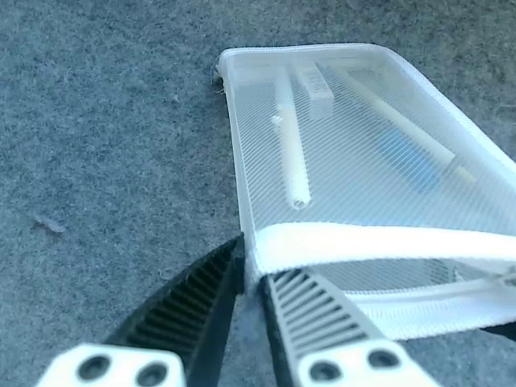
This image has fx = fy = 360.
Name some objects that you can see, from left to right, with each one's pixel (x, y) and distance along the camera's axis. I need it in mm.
1. white plastic tube: [294, 172]; 195 mm
2. blue object: [412, 162]; 212 mm
3. white plastic tube: [442, 155]; 207 mm

